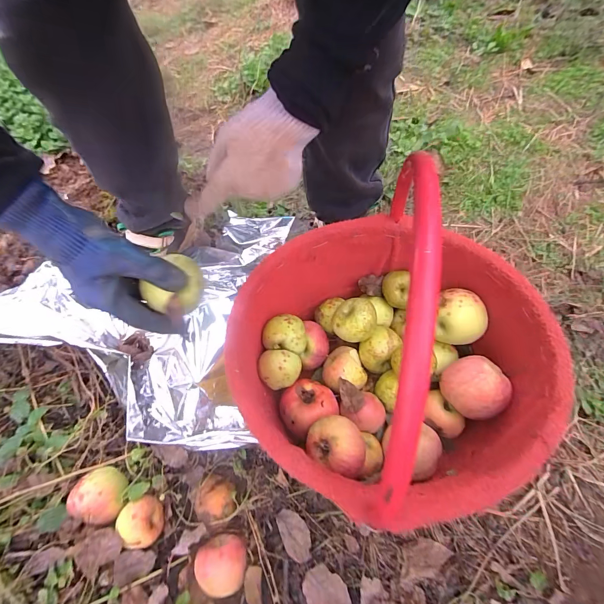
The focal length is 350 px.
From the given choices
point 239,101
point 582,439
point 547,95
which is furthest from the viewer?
point 239,101

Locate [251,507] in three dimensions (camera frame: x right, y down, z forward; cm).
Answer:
(-7.2, 29.4, 49.6)

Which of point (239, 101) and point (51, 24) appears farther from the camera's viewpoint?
point (239, 101)

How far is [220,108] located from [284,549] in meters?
1.124

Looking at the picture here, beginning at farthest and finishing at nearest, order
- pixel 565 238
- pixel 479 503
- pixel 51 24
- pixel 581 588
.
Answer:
pixel 565 238, pixel 581 588, pixel 51 24, pixel 479 503

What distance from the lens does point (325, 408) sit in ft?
1.557

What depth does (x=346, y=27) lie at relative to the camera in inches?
12.07

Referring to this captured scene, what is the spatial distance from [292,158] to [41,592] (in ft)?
2.064

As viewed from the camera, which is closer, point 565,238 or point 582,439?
point 582,439

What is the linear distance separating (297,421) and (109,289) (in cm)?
29.2

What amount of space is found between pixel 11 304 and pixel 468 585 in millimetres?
848

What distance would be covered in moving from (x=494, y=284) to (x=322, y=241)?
9.72 inches

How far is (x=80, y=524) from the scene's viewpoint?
20.19 inches

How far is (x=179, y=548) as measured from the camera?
48.8 centimetres

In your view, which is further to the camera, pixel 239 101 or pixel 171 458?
pixel 239 101

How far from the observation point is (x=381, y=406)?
0.496m

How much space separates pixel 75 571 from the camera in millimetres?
470

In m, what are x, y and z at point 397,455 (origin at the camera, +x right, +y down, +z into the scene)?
(0.064, 0.103, 0.233)

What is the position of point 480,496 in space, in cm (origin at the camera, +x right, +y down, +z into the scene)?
(15.6, 17.0, 30.2)

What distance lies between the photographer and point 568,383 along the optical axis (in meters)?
0.363

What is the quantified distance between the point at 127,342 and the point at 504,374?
1.995 feet

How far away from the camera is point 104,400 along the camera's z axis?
61.5 cm

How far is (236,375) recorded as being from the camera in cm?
38.9
